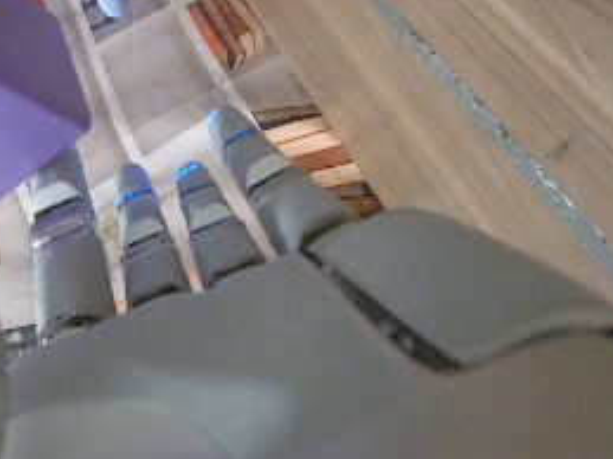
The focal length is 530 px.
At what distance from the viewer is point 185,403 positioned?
6.2cm

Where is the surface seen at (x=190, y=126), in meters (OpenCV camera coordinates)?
(-0.149, -0.122, 0.673)

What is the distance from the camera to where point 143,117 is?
0.683 metres

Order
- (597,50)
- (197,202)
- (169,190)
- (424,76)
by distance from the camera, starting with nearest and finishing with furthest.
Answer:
1. (197,202)
2. (597,50)
3. (424,76)
4. (169,190)

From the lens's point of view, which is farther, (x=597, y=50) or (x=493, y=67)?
(x=493, y=67)

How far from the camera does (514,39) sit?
0.989 feet

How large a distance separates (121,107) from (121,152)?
68 millimetres

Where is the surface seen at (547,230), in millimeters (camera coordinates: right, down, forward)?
(131, -2, 369)

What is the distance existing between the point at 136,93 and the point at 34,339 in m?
0.332

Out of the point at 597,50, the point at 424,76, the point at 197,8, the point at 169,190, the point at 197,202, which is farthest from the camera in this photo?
the point at 197,8

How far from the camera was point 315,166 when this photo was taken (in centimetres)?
64.9

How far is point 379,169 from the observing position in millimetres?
574

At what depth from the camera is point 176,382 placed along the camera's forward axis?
6.4 cm

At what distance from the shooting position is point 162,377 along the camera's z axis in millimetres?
64

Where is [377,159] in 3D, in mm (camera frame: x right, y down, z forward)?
(63, -65, 566)

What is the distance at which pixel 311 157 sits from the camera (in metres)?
0.653

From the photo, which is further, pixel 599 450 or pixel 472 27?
pixel 472 27

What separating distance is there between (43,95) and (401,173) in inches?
17.19

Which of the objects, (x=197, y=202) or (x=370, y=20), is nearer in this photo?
(x=197, y=202)

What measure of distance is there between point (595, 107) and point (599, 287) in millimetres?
110

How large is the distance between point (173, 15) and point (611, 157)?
2.044 ft

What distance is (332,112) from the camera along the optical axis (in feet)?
2.044

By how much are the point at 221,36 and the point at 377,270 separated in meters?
0.704
